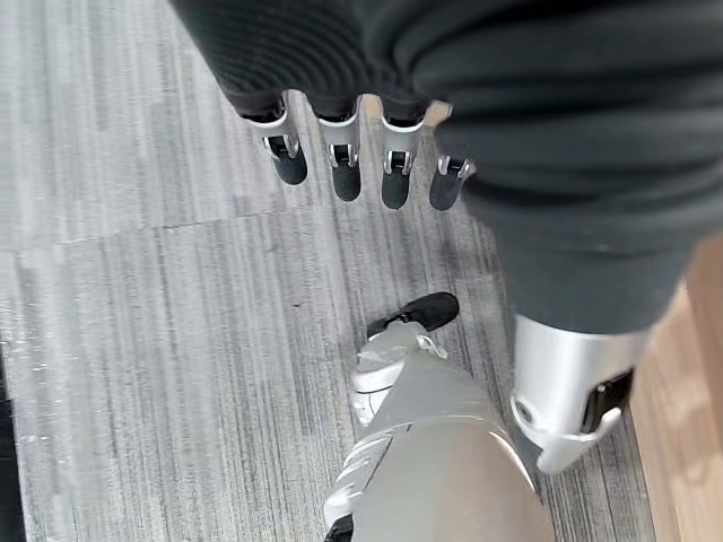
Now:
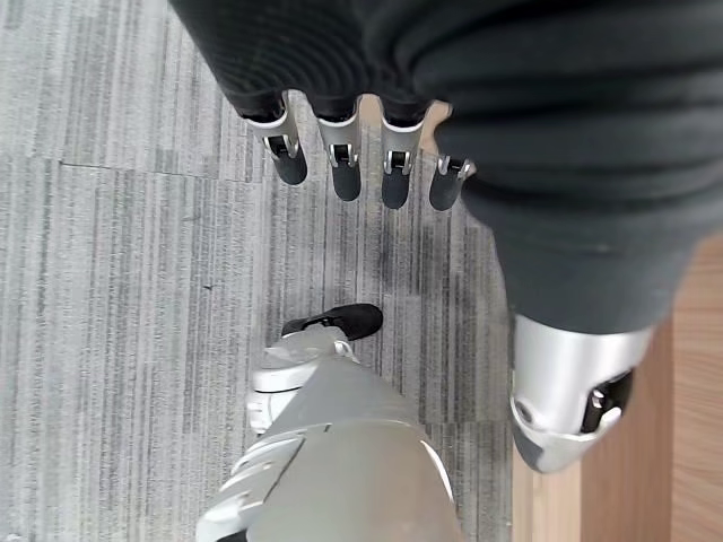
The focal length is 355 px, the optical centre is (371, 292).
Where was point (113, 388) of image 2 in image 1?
[241, 404]
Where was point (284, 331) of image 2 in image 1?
[368, 332]
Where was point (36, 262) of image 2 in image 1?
[163, 312]
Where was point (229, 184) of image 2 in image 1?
[296, 212]
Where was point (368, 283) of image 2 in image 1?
[437, 273]
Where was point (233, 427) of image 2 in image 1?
[343, 426]
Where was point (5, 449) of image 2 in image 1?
[167, 469]
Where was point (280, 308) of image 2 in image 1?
[361, 312]
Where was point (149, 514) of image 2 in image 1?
[289, 511]
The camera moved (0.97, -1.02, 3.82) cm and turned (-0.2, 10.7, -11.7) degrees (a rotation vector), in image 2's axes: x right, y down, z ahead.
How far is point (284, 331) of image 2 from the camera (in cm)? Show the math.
Match in image 1: (368, 332)
Lens distortion: small
Without the rotation = (368, 332) rotated by (0.2, -10.7, 11.7) degrees = (293, 323)
Disparity in x = 293 - 284 = 9 px, too small to triangulate
Depth by eye ≈ 62.8 cm
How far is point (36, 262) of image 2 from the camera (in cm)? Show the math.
Match in image 1: (163, 312)
Lens distortion: small
Without the rotation = (163, 312) rotated by (0.2, -10.7, 11.7) degrees = (63, 257)
Disparity in x = 63 - 36 = 27 px
Pixels from centre = 63 - 371 = -308 px
Depth = (focal length × move right - pixels from centre × move ahead) / disparity = (355 × 0.97 - (-308) × 3.82) / 27 = (344.35 - (-1176.56)) / 27 = 1520.91 / 27 = 56.3 cm
